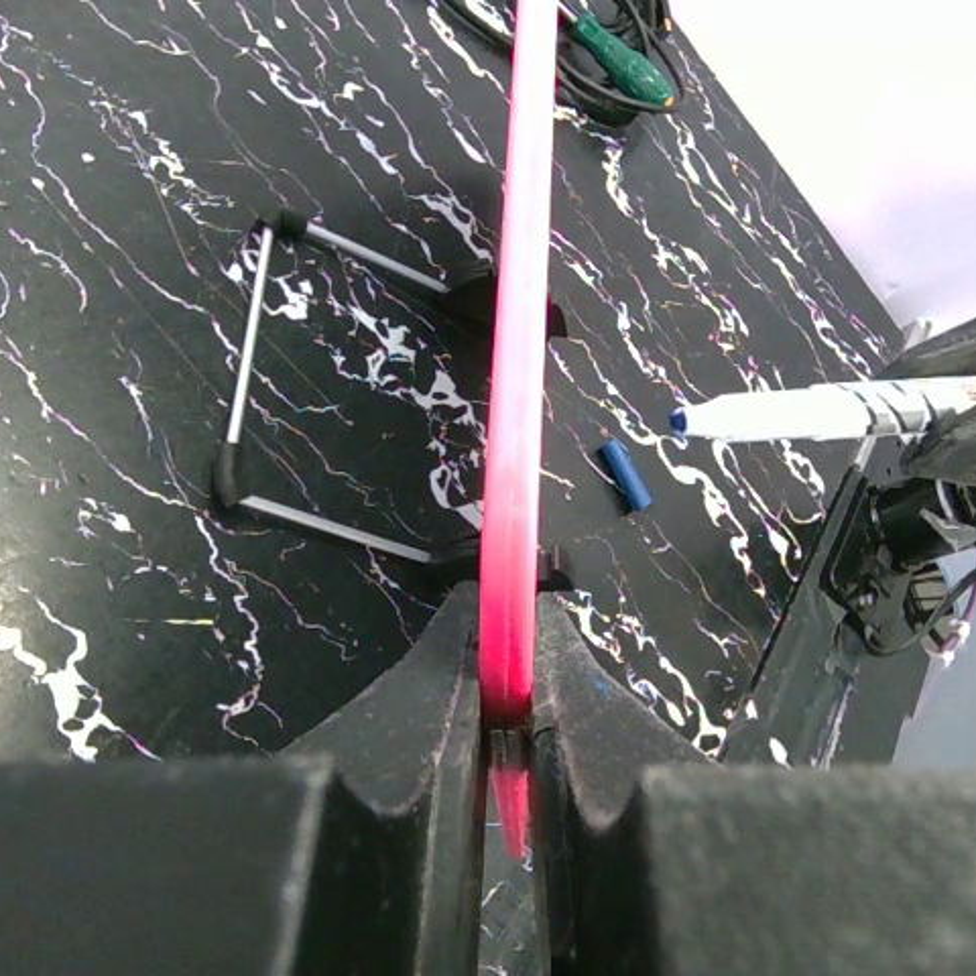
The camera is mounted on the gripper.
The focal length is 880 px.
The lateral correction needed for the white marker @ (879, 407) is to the right.
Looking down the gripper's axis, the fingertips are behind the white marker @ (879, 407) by 3 centimeters.
